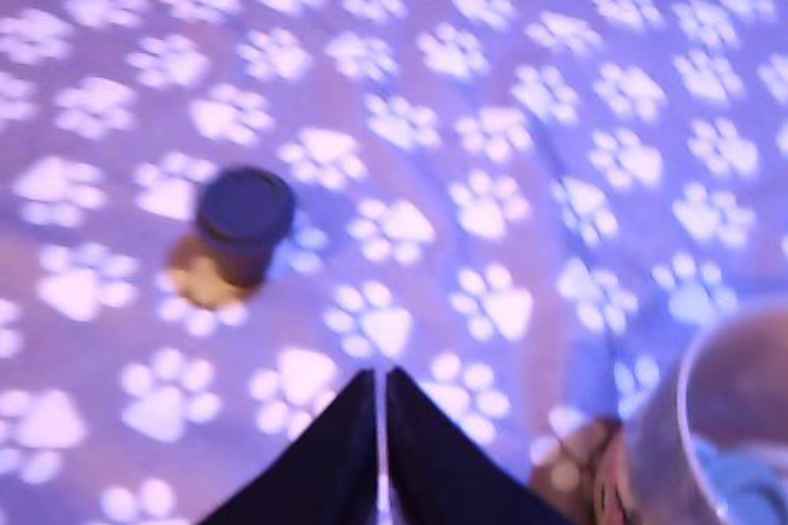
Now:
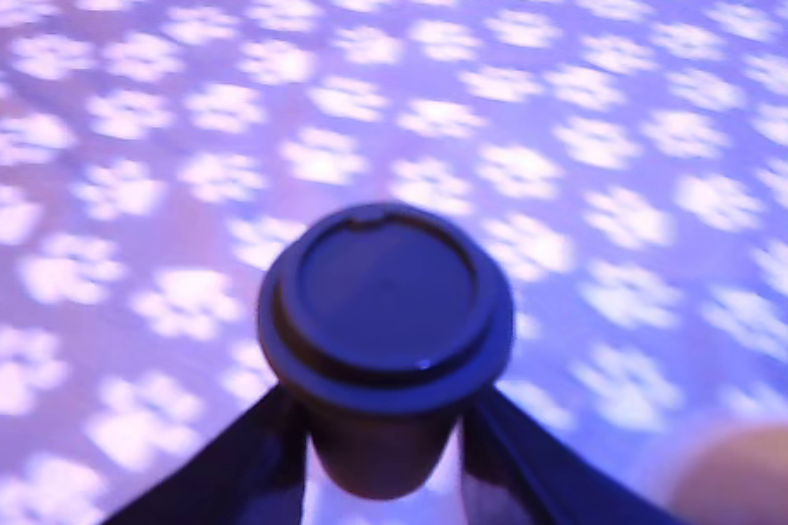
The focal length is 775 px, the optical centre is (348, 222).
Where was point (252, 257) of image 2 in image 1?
[383, 129]
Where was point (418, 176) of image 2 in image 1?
[538, 82]
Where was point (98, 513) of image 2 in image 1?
[245, 310]
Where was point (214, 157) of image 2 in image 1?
[358, 39]
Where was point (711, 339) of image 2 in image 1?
[778, 263]
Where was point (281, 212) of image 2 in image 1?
[412, 96]
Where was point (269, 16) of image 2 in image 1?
out of view
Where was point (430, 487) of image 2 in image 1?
[509, 336]
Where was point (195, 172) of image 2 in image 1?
[340, 50]
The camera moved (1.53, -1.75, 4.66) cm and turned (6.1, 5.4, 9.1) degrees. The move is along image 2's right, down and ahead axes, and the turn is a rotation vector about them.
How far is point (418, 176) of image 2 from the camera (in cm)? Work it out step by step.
Match in image 1: (538, 82)
Lens distortion: small
Corrected for the turn = (538, 82) rotated by (-6.1, -5.4, -9.1) degrees = (443, 146)
Parallax in y = 146 - 176 = -30 px
Pixels from centre = 146 - 222 = -76 px
Depth = (focal length * move down - pixels from centre * move ahead) / parallax = (775 * (-1.75) - (-76) * 4.66) / (-30) = (-1356.25 - (-354.16)) / (-30) = -1002.09 / (-30) = 33.4 cm
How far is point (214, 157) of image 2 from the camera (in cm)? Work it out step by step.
Match in image 1: (358, 39)
Lens distortion: small
Corrected for the turn = (358, 39) rotated by (-6.1, -5.4, -9.1) degrees = (263, 130)
Parallax in x = 263 - 214 = 49 px
Pixels from centre = 263 - 348 = -85 px
Depth = (focal length * move right - pixels from centre * move ahead) / parallax = (775 * 1.53 - (-85) * 4.66) / 49 = (1185.75 - (-396.1)) / 49 = 1581.85 / 49 = 32.3 cm
